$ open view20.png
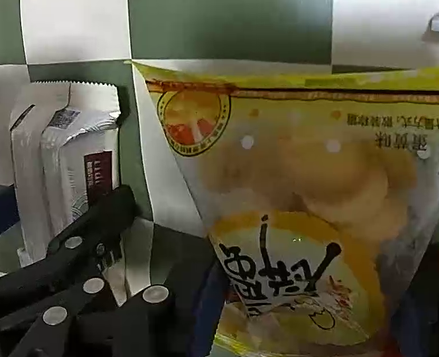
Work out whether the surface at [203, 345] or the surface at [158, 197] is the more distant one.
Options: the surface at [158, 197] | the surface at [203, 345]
the surface at [158, 197]
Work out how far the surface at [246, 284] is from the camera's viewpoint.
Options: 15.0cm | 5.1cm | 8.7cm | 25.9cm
8.7cm
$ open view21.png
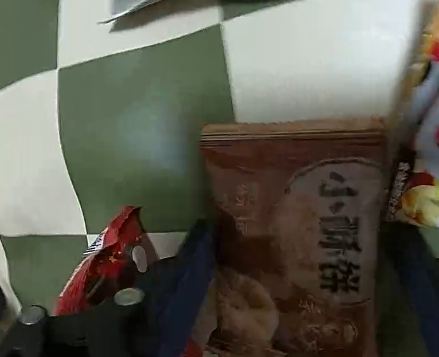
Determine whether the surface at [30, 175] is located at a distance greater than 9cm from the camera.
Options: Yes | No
Yes
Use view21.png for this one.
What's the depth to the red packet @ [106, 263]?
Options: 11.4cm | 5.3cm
11.4cm
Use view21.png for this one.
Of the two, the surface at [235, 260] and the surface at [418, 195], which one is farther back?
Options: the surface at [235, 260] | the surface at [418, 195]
the surface at [235, 260]
